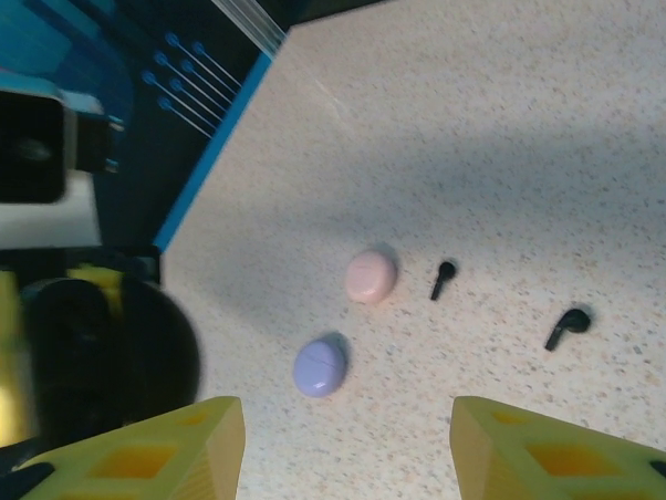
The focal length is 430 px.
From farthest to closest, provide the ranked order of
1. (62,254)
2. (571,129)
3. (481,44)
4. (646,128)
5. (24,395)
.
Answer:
(481,44) > (571,129) > (646,128) > (62,254) > (24,395)

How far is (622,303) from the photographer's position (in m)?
0.259

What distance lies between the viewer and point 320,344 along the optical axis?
37.2 centimetres

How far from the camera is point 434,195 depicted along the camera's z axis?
389 mm

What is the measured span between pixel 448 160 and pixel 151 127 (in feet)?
1.698

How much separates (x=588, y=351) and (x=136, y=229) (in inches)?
26.54

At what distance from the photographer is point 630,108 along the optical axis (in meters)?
0.310

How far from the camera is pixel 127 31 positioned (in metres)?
0.655

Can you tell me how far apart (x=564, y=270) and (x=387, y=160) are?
0.215 meters

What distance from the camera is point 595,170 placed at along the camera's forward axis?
30.7 centimetres

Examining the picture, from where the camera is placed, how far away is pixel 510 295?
306 millimetres

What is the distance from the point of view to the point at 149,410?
0.102m

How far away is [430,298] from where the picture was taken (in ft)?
1.118

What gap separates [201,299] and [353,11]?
0.464 metres

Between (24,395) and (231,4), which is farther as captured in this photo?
(231,4)

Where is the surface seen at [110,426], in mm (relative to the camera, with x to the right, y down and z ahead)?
(-54, 43, 105)

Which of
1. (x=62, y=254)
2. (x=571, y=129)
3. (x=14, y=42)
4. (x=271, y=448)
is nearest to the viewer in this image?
(x=62, y=254)

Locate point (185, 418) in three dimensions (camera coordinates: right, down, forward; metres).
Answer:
(-0.027, 0.031, 0.079)

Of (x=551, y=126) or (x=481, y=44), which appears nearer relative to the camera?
(x=551, y=126)

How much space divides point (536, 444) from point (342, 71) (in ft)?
1.901

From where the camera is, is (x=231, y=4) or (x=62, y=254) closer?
(x=62, y=254)

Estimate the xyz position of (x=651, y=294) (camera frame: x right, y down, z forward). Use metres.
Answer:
(0.190, 0.027, 0.252)

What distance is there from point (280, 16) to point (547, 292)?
0.666 meters
